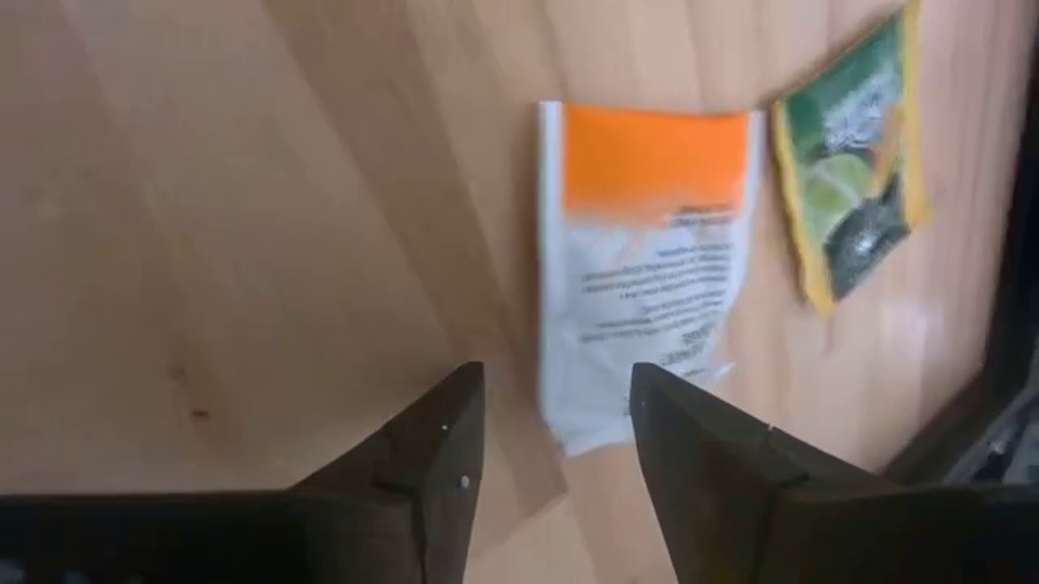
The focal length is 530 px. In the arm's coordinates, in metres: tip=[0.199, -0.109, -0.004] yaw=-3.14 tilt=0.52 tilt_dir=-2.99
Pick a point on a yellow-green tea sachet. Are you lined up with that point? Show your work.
Yellow-green tea sachet: pixel (846, 120)
Going straight down, the gripper lands at: (529, 358)
Gap right in the picture ≈ 0.109 m
Gap up in the picture ≈ 0.055 m
Picture right, in the arm's axes = (cos(yaw), sin(yaw)) = (cos(-3.14), sin(-3.14)) = (-1.000, -0.002)
Picture up, in the arm's axes = (-sin(yaw), cos(yaw)) = (0.002, -1.000)
Move = gap right × picture right + gap up × picture up = 0.109 × (-1.000, -0.002) + 0.055 × (0.002, -1.000) = (-0.109, -0.055) m
New position = tip + move = (0.199, -0.109) + (-0.109, -0.055) = (0.090, -0.164) m
Distance to move = √((-0.109)² + (-0.055)²) = 0.122 m
Lined up (within 0.02 m)? 0.122 ≥ 0.02, so no
